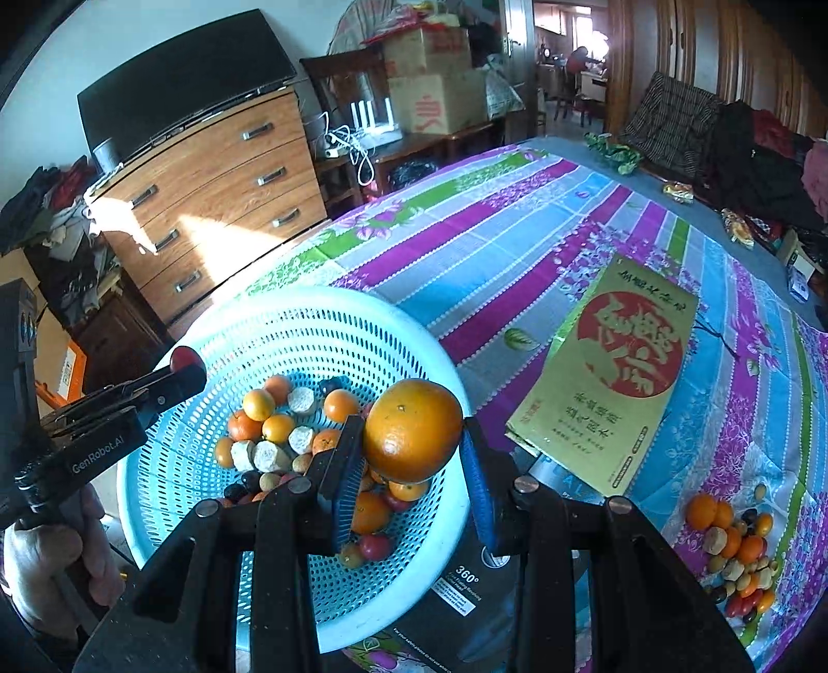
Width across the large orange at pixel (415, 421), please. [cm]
3 centimetres
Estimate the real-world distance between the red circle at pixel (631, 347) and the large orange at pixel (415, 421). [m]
0.25 metres
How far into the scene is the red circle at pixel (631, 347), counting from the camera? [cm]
25 centimetres
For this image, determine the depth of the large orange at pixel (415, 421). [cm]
10 centimetres
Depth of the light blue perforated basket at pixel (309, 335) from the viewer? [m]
0.35 metres
